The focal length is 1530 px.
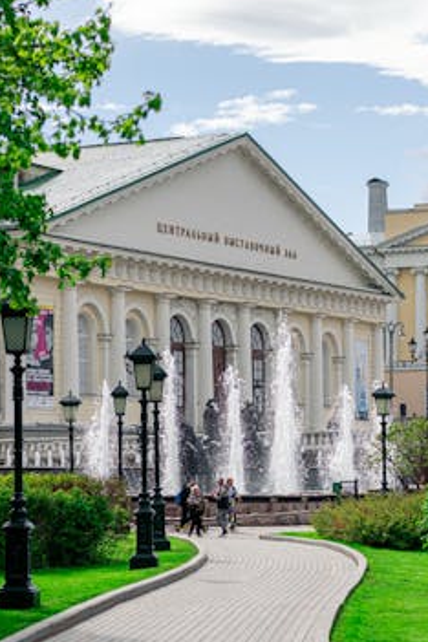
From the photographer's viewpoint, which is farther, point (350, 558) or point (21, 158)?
point (350, 558)

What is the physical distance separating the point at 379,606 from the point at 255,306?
5281cm

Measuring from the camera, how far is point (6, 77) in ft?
55.9

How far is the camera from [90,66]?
18082 millimetres

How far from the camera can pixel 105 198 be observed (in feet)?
196

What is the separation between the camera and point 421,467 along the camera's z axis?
136 ft

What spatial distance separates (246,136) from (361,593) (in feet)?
164

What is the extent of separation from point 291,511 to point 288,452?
13773 mm

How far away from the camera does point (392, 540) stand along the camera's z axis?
31875mm

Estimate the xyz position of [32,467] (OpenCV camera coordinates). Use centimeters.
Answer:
(-602, 484, 5041)

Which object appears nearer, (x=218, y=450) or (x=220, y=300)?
(x=218, y=450)

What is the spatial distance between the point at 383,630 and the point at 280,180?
5678 cm

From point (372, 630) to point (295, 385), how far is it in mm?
59268

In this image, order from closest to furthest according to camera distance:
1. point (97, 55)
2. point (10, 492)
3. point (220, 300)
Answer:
point (97, 55), point (10, 492), point (220, 300)

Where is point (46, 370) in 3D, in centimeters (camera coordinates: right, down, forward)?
(-612, 181, 5587)

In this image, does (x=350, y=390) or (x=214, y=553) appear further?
(x=350, y=390)

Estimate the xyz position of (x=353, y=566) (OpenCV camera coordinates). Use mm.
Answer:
(2396, 4195, 25985)

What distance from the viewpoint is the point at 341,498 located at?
3935 centimetres

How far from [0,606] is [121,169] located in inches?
1875

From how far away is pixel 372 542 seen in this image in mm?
32216

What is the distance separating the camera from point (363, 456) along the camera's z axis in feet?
204

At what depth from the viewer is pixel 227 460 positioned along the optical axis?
5589 centimetres

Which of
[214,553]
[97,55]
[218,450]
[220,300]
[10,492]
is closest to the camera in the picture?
[97,55]
